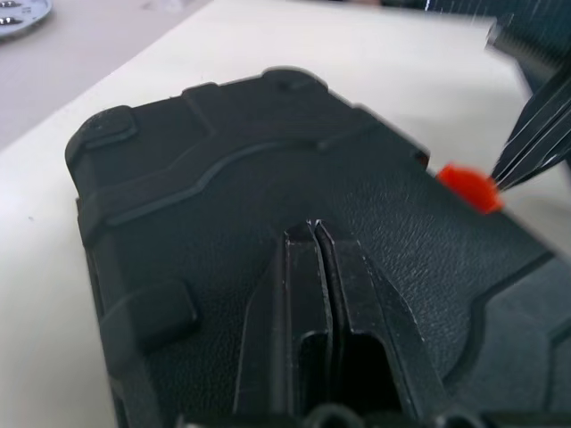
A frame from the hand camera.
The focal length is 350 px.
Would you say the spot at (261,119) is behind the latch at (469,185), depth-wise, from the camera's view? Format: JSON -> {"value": true}
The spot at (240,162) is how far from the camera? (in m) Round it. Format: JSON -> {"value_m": 0.14}
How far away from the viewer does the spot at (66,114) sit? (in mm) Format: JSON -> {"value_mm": 245}
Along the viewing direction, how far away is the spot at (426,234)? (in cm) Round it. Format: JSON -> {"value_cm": 12}
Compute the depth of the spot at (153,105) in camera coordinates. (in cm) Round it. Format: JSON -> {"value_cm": 18}
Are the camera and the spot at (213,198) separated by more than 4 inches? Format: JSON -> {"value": true}
